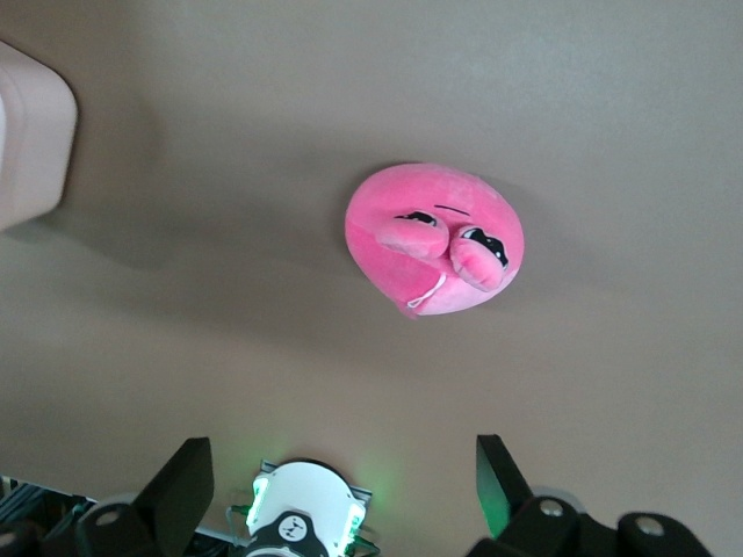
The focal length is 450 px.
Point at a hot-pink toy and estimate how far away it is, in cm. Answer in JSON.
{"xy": [434, 237], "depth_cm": 35.4}
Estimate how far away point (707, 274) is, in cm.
51.3
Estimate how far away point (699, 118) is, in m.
0.458
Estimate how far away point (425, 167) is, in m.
0.445
